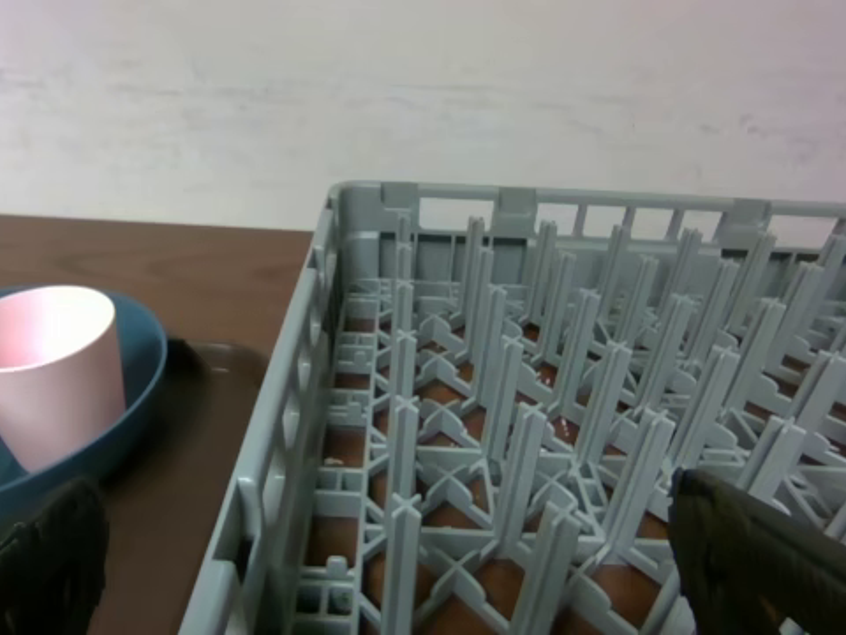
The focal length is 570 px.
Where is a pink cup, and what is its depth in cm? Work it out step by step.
Location: (34, 344)
Edge pixels: (7, 296), (99, 434)
Size in the image = sqrt((99 - 7)^2 + (434 - 296)^2) = 166 px
True size: about 8.9 cm
Depth = focal length * true size / size in the image = 570 * 8.9 / 166 = 30.6 cm
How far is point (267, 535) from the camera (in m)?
0.20
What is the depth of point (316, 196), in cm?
59.2
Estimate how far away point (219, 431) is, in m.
0.35
